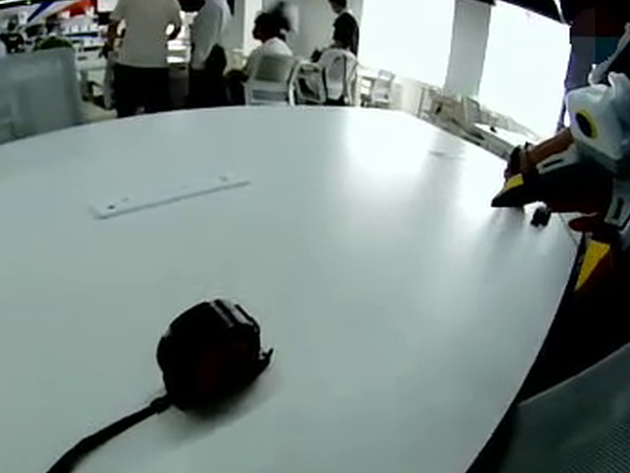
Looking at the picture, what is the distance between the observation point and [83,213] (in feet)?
1.719

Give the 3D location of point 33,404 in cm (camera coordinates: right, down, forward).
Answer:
(-23.5, 13.9, 24.5)

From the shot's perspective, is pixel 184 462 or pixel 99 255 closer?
pixel 184 462

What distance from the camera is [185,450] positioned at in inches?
10.19

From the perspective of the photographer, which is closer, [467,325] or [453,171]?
[467,325]

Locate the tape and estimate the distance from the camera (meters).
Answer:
(211, 354), 0.274 meters

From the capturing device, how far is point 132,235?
498 mm

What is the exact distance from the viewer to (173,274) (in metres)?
0.444

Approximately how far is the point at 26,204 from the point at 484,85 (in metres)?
5.755

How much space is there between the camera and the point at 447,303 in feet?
1.751

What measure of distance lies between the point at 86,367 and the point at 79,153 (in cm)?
63.5

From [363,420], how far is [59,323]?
0.322 metres

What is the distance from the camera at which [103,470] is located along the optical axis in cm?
22.1

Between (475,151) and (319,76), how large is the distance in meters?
2.563

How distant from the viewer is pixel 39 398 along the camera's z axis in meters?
0.251

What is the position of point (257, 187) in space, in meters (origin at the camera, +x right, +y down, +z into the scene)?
(-0.103, -0.090, 0.713)

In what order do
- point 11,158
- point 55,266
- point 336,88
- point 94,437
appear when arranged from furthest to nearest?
point 336,88, point 11,158, point 55,266, point 94,437

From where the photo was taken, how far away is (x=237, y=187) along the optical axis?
694 millimetres
